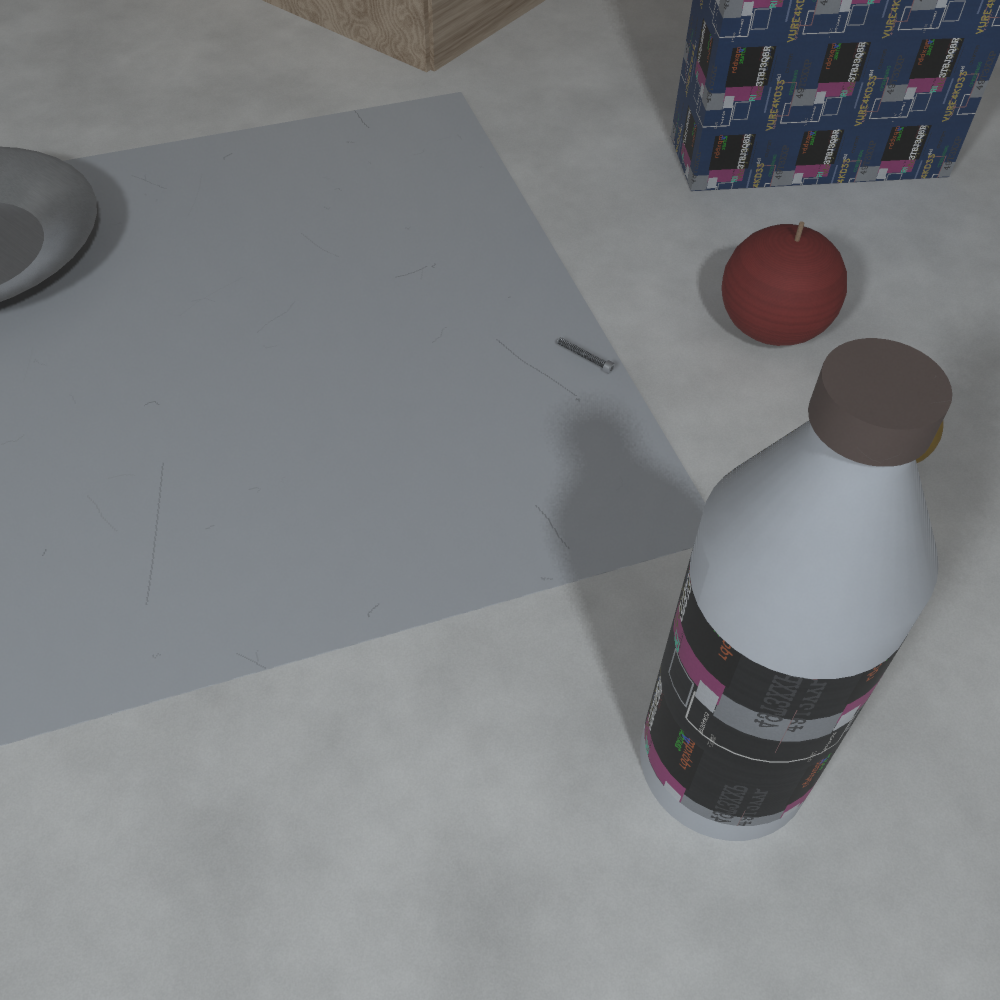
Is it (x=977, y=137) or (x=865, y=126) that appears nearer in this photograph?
(x=865, y=126)

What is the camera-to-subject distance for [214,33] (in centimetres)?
74.2

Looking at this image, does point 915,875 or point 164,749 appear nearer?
point 915,875

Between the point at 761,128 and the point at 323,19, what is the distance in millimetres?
335

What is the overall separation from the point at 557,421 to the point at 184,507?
0.181 metres

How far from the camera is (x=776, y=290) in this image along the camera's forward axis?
1.674ft

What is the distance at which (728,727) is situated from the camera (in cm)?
32.5

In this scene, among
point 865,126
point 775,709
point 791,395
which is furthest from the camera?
point 865,126

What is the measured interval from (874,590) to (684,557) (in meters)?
0.199

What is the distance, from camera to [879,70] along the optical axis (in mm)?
584

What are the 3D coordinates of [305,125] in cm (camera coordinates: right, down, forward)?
(-12.5, -24.0, 67.1)

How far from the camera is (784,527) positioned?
0.268 meters

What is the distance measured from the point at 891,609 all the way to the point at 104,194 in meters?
0.530

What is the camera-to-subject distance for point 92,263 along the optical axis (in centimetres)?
58.3

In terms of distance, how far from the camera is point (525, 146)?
2.170ft

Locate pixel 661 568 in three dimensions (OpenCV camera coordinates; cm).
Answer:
(7.1, 3.0, 46.2)

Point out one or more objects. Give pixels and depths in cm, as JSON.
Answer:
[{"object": "bolt", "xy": [587, 355], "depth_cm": 53.8}]

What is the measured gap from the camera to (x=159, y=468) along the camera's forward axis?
49.2cm
